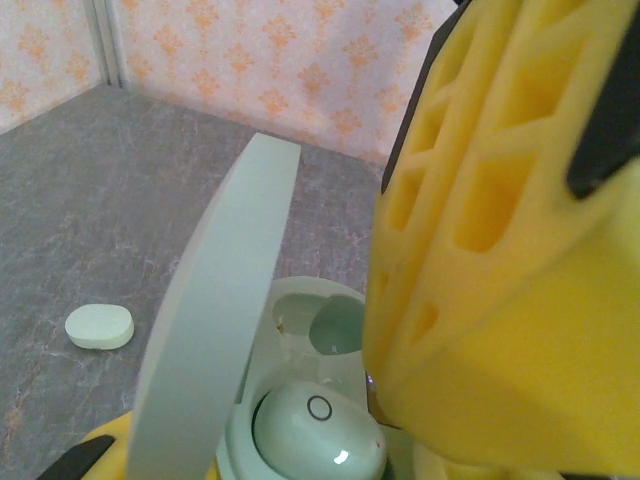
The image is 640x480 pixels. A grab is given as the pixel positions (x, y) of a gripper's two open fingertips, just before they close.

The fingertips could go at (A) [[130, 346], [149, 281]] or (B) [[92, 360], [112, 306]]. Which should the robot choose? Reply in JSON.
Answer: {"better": "B", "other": "slips"}

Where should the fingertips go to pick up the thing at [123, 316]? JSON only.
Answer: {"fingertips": [[90, 372], [116, 297]]}

